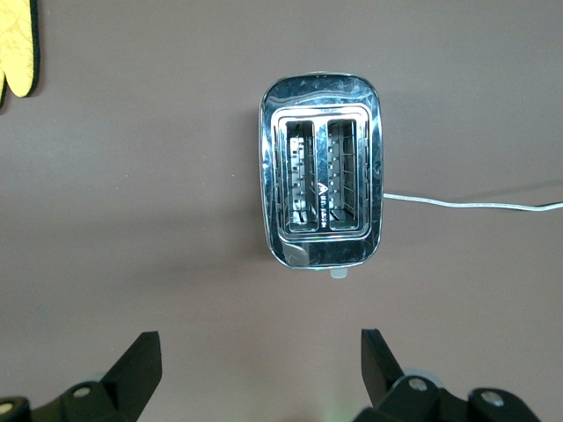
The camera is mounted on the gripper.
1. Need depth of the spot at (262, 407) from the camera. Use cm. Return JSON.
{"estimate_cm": 68.3}
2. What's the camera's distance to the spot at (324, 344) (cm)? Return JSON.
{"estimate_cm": 66.1}
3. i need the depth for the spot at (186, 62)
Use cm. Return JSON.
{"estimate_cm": 57.9}
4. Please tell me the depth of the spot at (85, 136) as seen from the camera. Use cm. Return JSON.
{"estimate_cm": 59.6}
